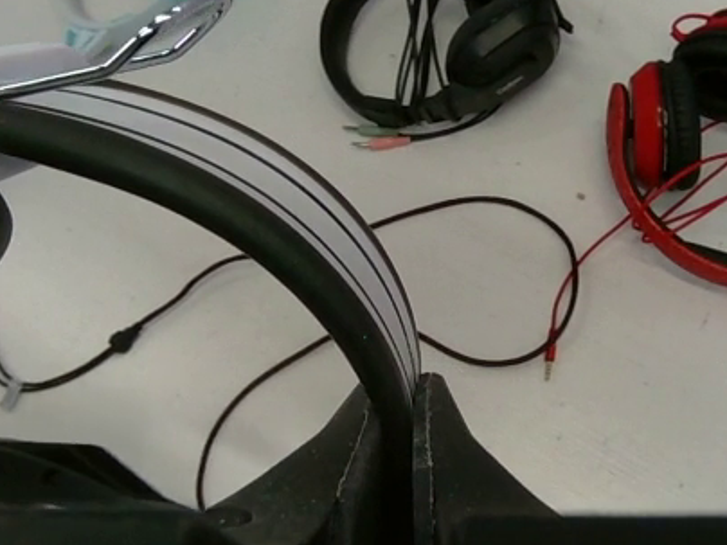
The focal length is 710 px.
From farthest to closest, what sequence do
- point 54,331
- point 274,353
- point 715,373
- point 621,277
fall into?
point 54,331
point 274,353
point 621,277
point 715,373

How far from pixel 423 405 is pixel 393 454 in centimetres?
1.6

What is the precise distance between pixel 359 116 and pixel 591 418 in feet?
1.006

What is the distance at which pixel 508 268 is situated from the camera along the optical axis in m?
0.510

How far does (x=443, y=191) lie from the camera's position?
548 mm

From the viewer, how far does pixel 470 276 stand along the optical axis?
0.515 metres

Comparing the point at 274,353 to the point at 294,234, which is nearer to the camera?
the point at 294,234

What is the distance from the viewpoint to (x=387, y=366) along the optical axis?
0.362 feet

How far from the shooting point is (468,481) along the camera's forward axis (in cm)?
8.6

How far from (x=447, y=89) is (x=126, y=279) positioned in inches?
11.67

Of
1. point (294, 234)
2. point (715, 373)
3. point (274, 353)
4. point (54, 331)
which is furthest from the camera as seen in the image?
point (54, 331)

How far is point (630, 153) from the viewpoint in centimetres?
46.2

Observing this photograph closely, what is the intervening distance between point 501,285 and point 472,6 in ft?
0.734

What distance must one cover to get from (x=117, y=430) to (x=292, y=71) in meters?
0.329

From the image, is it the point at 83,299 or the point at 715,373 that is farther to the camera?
the point at 83,299

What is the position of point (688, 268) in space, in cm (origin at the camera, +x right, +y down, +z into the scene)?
(21.9, -0.3, 45.6)

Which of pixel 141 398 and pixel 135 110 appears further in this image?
pixel 141 398

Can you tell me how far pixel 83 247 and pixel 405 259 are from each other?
0.904ft

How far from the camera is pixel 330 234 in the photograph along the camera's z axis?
0.362ft

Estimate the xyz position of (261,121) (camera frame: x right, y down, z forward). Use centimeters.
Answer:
(-8.5, -12.7, 61.6)

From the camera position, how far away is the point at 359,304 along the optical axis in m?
0.107

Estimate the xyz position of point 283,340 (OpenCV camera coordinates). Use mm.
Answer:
(-59, 51, 534)

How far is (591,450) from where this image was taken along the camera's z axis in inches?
17.57
